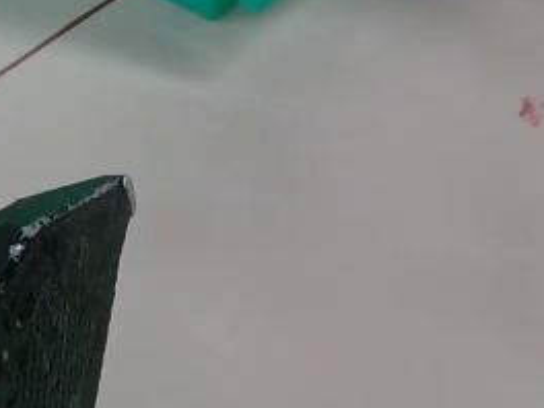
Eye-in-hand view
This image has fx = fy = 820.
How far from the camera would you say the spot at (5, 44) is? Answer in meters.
approximately 0.250 m
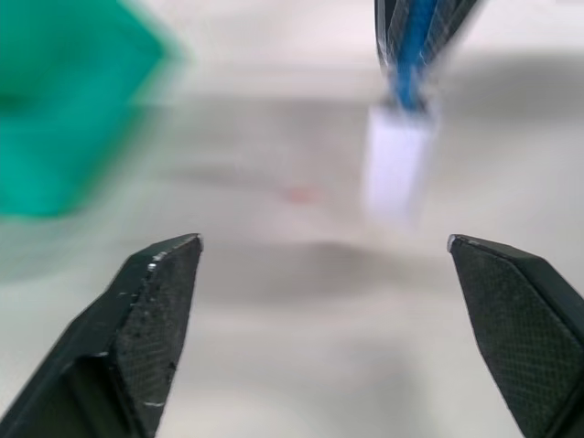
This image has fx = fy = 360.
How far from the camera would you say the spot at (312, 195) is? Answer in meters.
approximately 0.156 m
